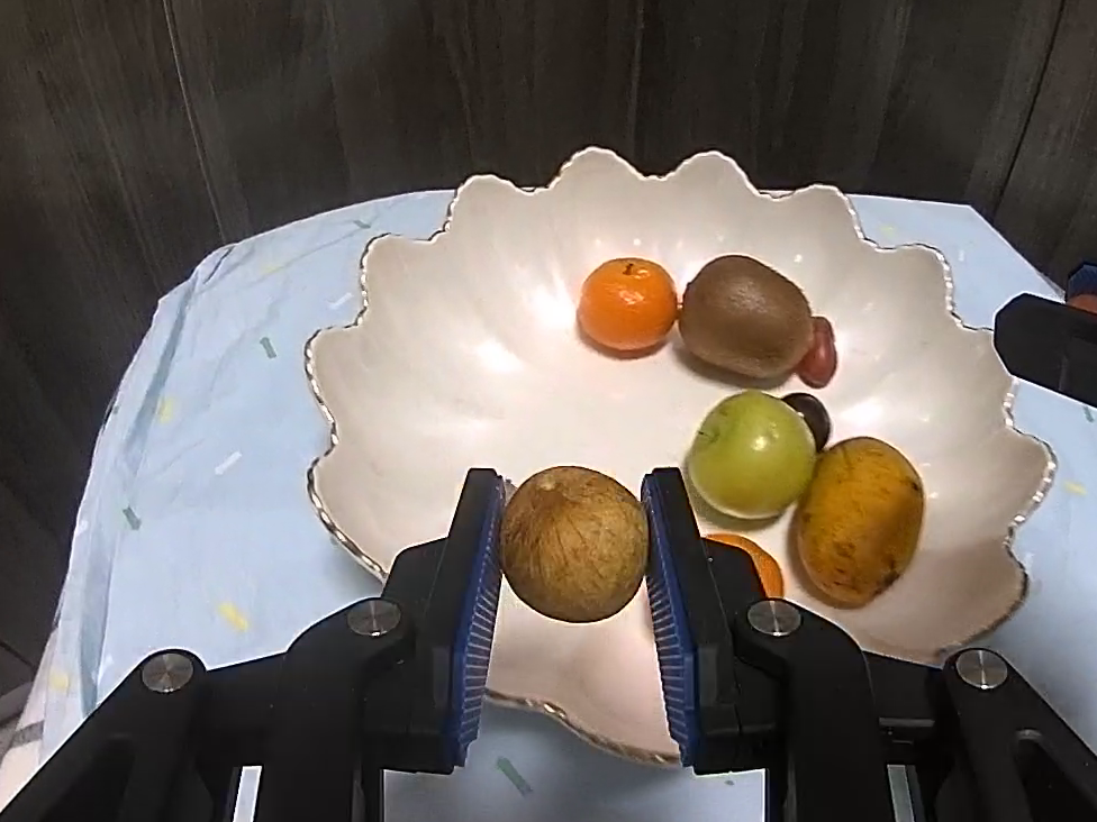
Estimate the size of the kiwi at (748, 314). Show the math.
Physical size ~ 5.0 cm
Opposite edges: (727, 371), (767, 266)
Size in the image = sqrt((767 - 727)**2 + (371 - 266)**2) = 112 px
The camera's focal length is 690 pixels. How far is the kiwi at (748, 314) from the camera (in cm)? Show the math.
Distance from the camera = focal length * physical size / size in the image = 690 * 5.0 / 112 = 30.8 cm
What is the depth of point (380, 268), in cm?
28.0
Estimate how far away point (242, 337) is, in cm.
33.0
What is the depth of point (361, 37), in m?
0.46
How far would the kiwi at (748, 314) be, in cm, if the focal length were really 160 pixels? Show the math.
Distance from the camera = focal length * physical size / size in the image = 160 * 5.0 / 112 = 7.1 cm
